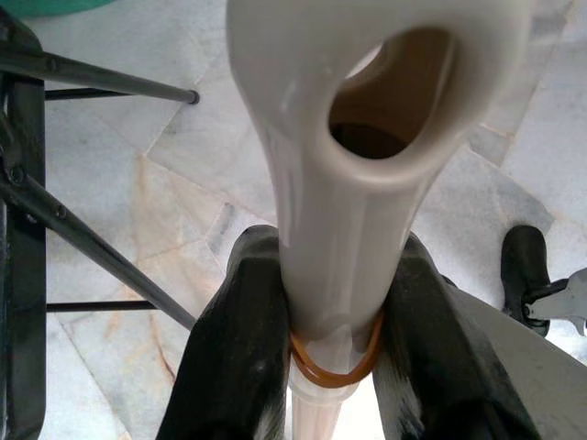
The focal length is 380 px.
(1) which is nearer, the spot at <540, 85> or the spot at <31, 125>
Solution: the spot at <31, 125>
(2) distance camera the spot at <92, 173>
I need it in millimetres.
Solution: 690 millimeters
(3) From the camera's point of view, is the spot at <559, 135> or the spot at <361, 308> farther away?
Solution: the spot at <559, 135>
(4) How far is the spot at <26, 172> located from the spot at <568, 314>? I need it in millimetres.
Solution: 670 millimeters
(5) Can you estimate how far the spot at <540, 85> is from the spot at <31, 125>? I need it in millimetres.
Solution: 706 millimeters
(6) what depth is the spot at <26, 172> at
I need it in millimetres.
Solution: 278 millimeters
